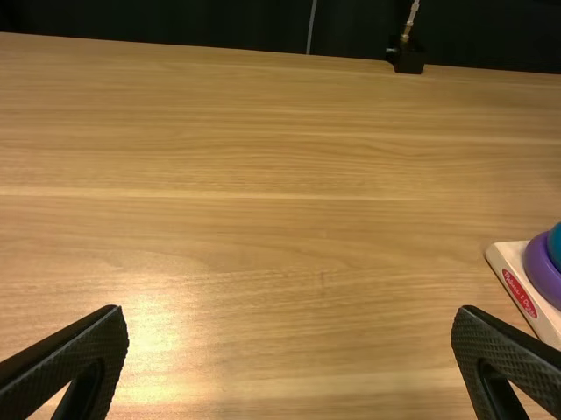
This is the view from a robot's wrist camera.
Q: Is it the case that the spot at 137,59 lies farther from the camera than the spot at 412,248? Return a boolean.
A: true
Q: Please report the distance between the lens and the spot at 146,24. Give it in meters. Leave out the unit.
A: 0.531
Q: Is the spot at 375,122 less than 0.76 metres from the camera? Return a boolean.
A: true
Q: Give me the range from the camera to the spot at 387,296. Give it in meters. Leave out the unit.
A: 0.247
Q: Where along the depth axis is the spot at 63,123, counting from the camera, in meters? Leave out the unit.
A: 0.359
